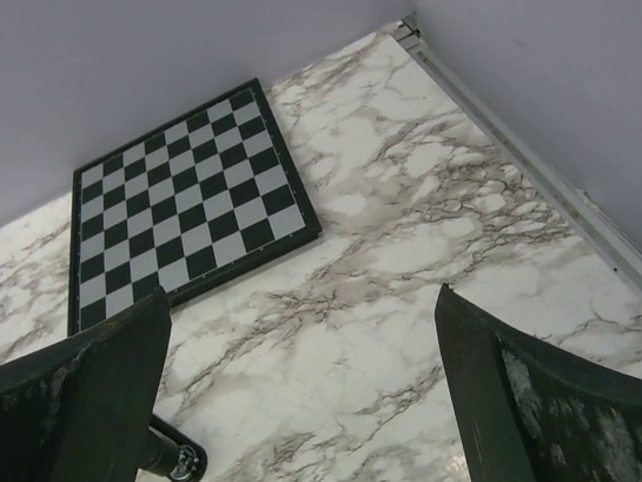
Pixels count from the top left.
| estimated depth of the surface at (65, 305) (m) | 0.58 |
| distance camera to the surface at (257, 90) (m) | 0.67 |
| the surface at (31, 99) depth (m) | 0.61 |
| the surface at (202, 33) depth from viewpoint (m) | 0.62 |
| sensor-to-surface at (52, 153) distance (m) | 0.67 |
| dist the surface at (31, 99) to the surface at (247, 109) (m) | 0.28 |
